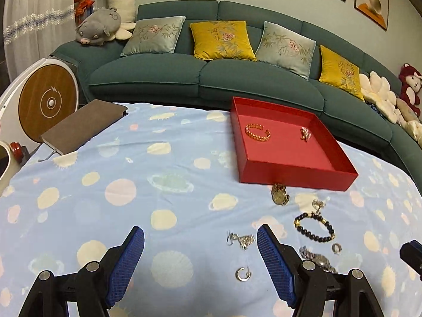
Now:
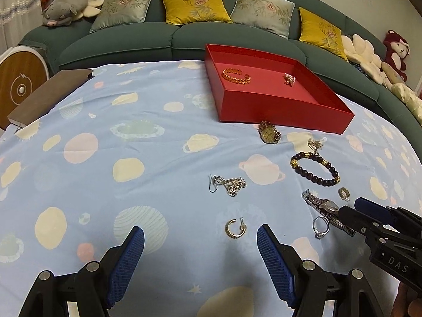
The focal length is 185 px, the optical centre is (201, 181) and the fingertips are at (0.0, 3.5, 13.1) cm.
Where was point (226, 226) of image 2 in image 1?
[236, 272]
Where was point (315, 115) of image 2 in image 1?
[321, 177]
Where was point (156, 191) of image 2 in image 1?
[185, 240]
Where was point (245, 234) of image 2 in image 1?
[249, 279]
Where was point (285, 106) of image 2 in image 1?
[295, 171]
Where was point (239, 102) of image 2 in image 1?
[258, 168]
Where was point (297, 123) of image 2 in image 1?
[305, 184]
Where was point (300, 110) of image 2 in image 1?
[308, 174]
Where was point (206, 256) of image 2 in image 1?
[219, 292]
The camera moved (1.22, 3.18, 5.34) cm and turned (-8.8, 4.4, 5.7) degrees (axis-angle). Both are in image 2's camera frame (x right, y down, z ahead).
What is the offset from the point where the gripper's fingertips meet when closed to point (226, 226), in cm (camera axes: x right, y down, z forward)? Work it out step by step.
Same point in image 1: (236, 272)
Lens distortion: too large to triangulate
Depth by eye ≈ 15.8 cm
Right of the camera = (x − centre x) × depth / focal length = (226 − 201) × 15.8 / 185 = 2.1 cm
Down from the camera = (y − centre y) × depth / focal length = (226 − 181) × 15.8 / 185 = 3.8 cm
Offset = (right, down, depth) − fingertips = (2.1, 3.8, 15.8) − (0.0, 3.5, 13.1) = (2.1, 0.3, 2.7) cm
Is that point where the fingertips would close? no
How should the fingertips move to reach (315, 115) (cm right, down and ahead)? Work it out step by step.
Same point in image 1: (321, 177)
Lens distortion: too large to triangulate
Depth by eye ≈ 22.6 cm
Right of the camera ≈ 17.1 cm
Down from the camera ≈ -10.0 cm
Offset = (right, down, depth) − fingertips = (17.1, -10.0, 22.6) − (0.0, 3.5, 13.1) = (17.1, -13.5, 9.5) cm
Is that point where the fingertips would close? no
